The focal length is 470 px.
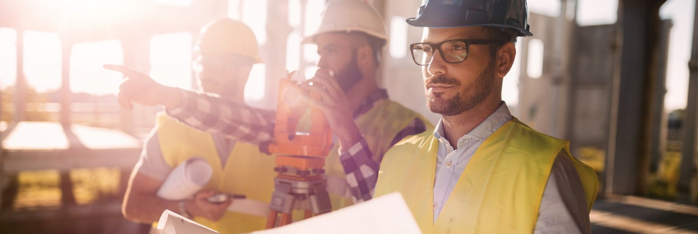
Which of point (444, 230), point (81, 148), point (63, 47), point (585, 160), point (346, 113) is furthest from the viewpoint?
point (585, 160)

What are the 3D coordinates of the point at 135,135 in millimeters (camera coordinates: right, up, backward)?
(-3249, -275, -7137)

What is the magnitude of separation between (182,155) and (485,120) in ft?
3.99

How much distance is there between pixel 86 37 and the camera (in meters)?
6.78

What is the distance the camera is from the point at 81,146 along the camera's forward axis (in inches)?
222

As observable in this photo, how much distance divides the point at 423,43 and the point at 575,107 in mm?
8739

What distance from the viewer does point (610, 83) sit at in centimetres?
729

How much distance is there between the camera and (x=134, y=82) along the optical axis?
1332 mm

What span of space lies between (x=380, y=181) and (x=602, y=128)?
9188mm

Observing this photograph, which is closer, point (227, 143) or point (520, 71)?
point (227, 143)

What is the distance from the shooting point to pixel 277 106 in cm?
148

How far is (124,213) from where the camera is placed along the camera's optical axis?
1811mm

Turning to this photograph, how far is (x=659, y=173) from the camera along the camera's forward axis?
8.02 metres

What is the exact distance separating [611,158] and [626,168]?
8.5 inches

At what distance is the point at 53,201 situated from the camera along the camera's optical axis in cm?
629

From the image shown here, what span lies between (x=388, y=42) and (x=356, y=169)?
2.64 ft

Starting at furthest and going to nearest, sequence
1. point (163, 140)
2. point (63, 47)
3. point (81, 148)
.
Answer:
point (63, 47)
point (81, 148)
point (163, 140)

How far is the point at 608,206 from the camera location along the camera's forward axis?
514 cm

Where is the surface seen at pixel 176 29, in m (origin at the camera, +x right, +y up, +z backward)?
(-1.96, 1.00, -5.36)

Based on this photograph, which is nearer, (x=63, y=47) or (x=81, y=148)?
(x=81, y=148)

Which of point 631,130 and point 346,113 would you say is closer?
point 346,113

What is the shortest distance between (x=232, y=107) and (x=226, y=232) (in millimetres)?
473

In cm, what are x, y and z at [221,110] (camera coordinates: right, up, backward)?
(-45, 2, -165)
